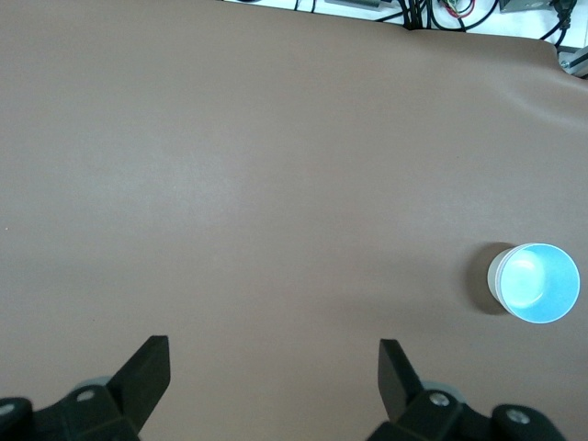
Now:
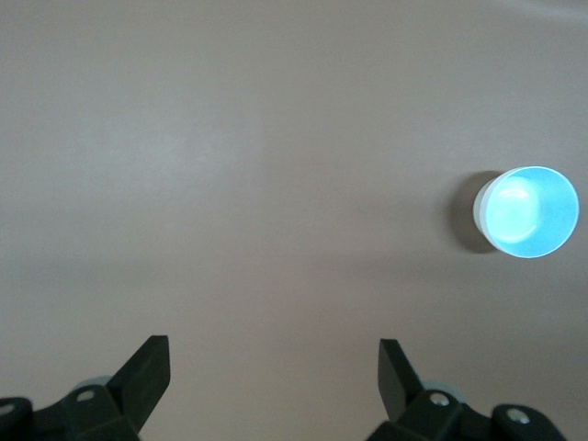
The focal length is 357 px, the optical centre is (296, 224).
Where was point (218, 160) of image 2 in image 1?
[268, 205]
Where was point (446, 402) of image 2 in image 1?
on the gripper
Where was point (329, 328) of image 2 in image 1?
[349, 369]
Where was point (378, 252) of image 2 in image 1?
[401, 303]
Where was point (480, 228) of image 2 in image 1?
[494, 291]
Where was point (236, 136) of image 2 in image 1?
[287, 187]
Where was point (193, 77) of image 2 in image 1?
[257, 133]
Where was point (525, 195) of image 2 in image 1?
[533, 267]
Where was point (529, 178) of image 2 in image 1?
[538, 253]
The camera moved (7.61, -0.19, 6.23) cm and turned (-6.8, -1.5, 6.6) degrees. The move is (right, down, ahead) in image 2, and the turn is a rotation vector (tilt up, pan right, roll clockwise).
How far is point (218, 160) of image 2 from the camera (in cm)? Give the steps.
Same point in image 1: (268, 205)
Lens distortion: small
Without the rotation = (268, 205) rotated by (6.8, 1.5, -6.6) degrees = (273, 165)
Shift in x = 273 - 218 = 55 px
Pixels from centre = 273 - 296 = -23 px
Depth = (focal length * move right - pixels from centre * move ahead) / shift = (357 * 7.61 - (-23) * 6.23) / 55 = (2716.77 - (-143.29)) / 55 = 2860.06 / 55 = 52.0 cm
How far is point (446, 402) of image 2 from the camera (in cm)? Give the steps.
Same point in image 1: it moves with the camera, so can't triangulate
Estimated depth ≈ 10.2 cm
